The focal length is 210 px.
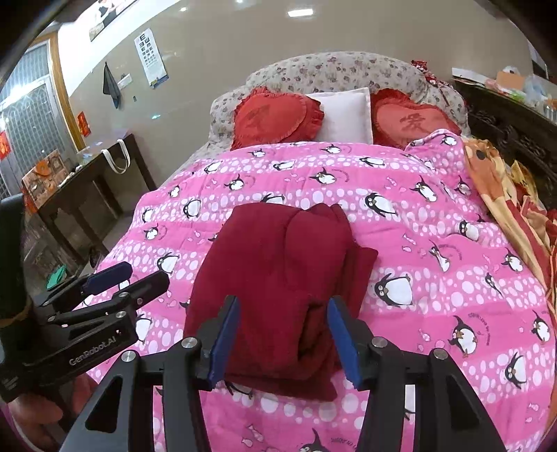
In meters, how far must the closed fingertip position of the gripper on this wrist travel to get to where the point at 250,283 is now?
0.106

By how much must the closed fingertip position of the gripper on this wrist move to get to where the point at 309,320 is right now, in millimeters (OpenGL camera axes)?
(24, -27, -48)

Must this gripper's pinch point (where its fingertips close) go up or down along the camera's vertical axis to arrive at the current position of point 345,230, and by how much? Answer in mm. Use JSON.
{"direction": "up", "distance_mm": 57}

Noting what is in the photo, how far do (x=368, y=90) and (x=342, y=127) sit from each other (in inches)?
9.69

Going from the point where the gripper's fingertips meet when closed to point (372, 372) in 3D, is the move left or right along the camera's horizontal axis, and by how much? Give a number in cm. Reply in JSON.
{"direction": "right", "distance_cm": 3.2}

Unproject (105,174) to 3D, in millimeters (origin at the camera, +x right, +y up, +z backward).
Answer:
(-1880, 790, -1645)

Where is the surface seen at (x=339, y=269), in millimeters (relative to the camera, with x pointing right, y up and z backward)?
(61, -23, -216)

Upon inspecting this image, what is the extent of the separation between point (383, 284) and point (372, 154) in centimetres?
30.7

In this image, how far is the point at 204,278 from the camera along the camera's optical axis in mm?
250

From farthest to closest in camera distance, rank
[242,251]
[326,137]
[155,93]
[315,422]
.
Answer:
[155,93] → [326,137] → [242,251] → [315,422]

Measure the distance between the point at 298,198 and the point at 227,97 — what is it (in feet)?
2.988

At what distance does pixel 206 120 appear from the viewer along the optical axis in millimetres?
1239

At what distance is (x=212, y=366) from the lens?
0.063m

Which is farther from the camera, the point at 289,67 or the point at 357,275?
the point at 289,67

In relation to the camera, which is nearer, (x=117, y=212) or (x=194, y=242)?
(x=194, y=242)

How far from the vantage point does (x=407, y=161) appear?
356 millimetres

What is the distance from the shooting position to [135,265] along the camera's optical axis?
37.3 cm

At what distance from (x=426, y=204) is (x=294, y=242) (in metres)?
0.248

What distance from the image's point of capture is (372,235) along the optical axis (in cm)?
28.7

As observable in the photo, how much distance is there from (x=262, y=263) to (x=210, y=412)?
19.0 centimetres

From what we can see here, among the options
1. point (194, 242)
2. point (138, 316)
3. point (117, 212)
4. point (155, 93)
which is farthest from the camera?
point (117, 212)

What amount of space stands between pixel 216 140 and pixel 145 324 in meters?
1.008

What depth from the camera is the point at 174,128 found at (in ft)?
4.264

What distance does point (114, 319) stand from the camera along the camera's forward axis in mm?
87

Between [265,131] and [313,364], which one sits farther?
[265,131]

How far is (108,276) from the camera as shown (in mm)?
157

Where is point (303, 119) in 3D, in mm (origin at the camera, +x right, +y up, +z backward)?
(82, 460, -673)
